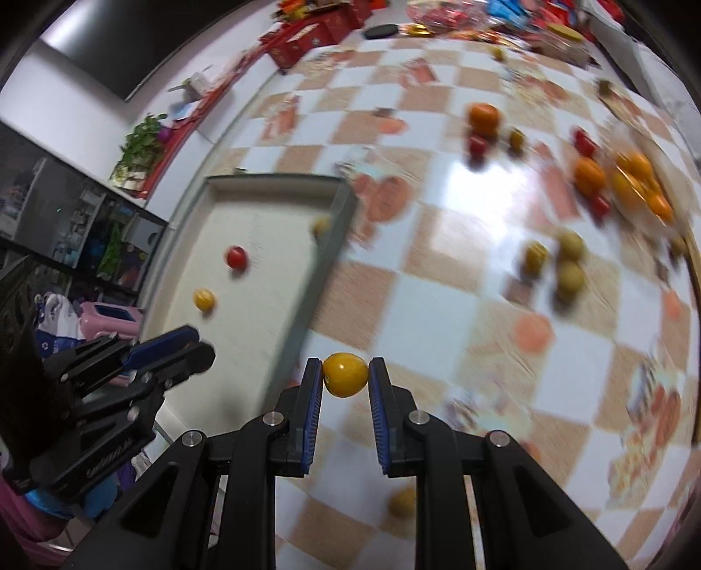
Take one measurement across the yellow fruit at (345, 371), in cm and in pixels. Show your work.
Real size ≈ 2.0 cm
Endpoints: (343, 352), (348, 396)
Size in the image = sqrt((348 - 343)^2 + (396 - 352)^2) = 44 px
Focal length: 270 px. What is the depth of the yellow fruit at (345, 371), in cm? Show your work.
Distance from the camera = focal length * real size / size in the image = 270 * 2.0 / 44 = 12.3 cm
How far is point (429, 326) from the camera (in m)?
0.187
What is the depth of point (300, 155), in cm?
28.6
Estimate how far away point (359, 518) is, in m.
0.162
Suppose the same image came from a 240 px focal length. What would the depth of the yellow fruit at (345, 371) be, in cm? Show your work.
Distance from the camera = focal length * real size / size in the image = 240 * 2.0 / 44 = 10.9 cm
